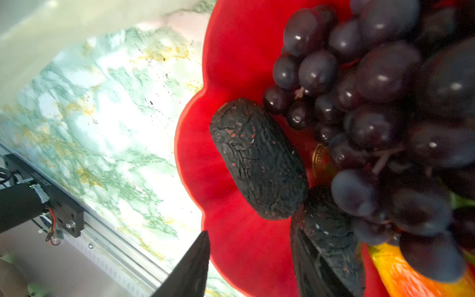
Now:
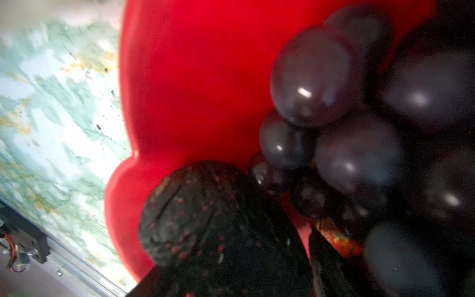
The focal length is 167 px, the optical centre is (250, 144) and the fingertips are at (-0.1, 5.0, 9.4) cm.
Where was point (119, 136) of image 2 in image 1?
[167, 109]
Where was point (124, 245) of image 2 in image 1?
[185, 160]
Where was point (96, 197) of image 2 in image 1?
[138, 164]
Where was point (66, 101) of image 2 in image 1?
[128, 85]
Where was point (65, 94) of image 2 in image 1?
[128, 80]
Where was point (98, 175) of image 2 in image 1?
[144, 144]
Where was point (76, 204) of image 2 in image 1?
[119, 173]
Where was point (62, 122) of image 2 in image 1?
[122, 102]
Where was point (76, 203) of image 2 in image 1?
[119, 172]
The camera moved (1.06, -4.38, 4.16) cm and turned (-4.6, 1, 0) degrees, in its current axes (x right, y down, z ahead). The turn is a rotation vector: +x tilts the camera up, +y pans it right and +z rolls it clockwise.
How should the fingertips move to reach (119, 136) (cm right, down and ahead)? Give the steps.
Match in image 1: (167, 109)
Lens distortion: small
Corrected for the turn = (167, 109) rotated by (4.6, -1, 0) degrees = (162, 94)
Disparity in x = 162 − 119 = 43 px
Pixels from centre = 162 − 250 = -88 px
Depth = (focal length × move right − pixels from centre × move ahead) ÷ disparity = (167 × 1.06 − (-88) × 4.16) ÷ 43 = (177.02 − (-366.08)) ÷ 43 = 543.1 ÷ 43 = 12.6 cm
Right of the camera = (x − centre x) × depth ÷ focal length = (119 − 250) × 12.6 ÷ 167 = -9.9 cm
Down from the camera = (y − centre y) × depth ÷ focal length = (136 − 144) × 12.6 ÷ 167 = -0.6 cm
From the fingertips = (right, down, depth) − fingertips = (-9.9, -0.6, 12.6) − (-0.1, 5.0, 9.4) = (-9.8, -5.6, 3.2) cm
Between the fingers? no
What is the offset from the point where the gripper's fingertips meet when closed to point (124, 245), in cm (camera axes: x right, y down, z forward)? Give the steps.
Match in image 1: (185, 160)
Lens distortion: small
Corrected for the turn = (185, 160) rotated by (4.6, -1, 0) degrees = (182, 147)
Disparity in y = 147 − 245 = -98 px
Pixels from centre = 147 − 144 = 3 px
Depth = (focal length × move down − pixels from centre × move ahead) ÷ disparity = (167 × (-4.38) − 3 × 4.16) ÷ (-98) = (-731.46 − 12.48) ÷ (-98) = -743.94 ÷ (-98) = 7.6 cm
Right of the camera ≈ -5.8 cm
Down from the camera ≈ 4.3 cm
From the fingertips = (right, down, depth) − fingertips = (-5.8, 4.3, 7.6) − (-0.1, 5.0, 9.4) = (-5.7, -0.7, -1.8) cm
Between the fingers? no
